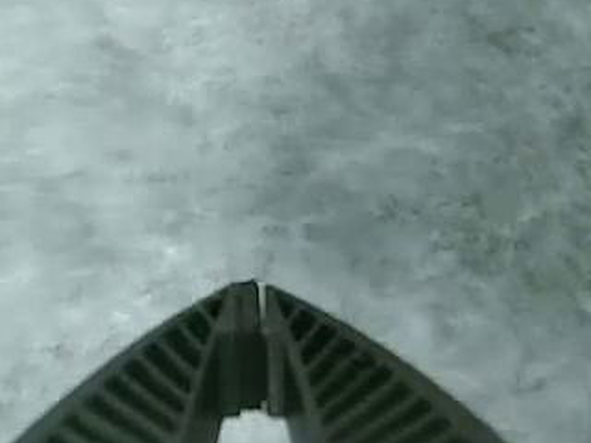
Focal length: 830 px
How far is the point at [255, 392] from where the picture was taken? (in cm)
12.1cm
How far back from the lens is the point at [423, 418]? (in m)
0.099m
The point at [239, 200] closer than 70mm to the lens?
No
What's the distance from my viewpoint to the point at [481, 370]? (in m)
0.153m
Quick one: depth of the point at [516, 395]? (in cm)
15.3cm
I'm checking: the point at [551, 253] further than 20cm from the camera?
No
